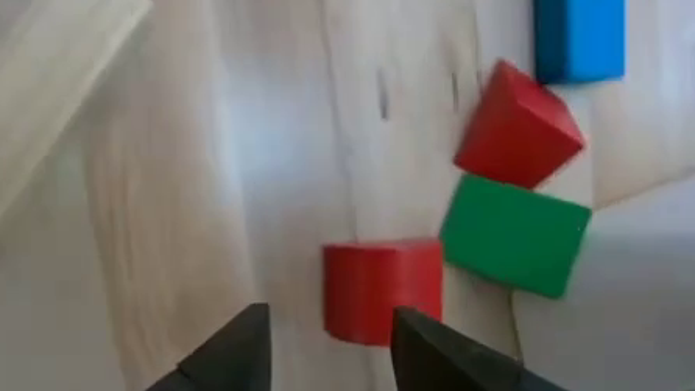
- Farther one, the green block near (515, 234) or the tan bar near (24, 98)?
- That's the green block.
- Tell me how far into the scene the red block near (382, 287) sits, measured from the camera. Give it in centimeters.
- About 14.7 centimeters from the camera.
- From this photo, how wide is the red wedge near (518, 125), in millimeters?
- About 34 millimeters.
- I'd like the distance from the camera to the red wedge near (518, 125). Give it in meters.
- Close to 0.157 meters.
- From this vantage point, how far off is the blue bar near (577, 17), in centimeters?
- Roughly 16.1 centimeters from the viewpoint.
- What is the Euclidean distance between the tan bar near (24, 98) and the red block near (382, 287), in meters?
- That's roughly 0.107 meters.
